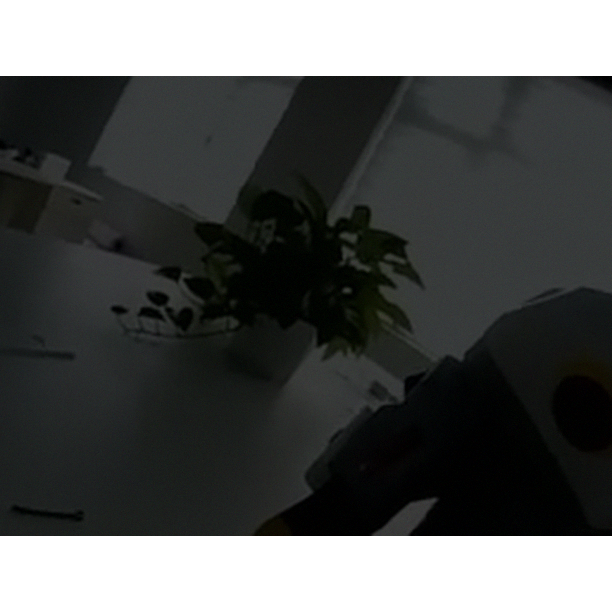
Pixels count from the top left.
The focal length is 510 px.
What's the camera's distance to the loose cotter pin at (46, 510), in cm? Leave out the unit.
27.9
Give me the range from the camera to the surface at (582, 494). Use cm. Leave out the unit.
13.2
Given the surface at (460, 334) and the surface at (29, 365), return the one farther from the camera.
surface at (460, 334)
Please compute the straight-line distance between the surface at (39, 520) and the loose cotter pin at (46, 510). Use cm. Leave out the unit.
1.0
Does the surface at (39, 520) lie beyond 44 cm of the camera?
No
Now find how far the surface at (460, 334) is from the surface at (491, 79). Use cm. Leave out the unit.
157.9
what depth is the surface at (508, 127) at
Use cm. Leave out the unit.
264.0
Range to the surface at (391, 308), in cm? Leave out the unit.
90.5
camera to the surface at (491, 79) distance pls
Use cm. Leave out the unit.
272.5
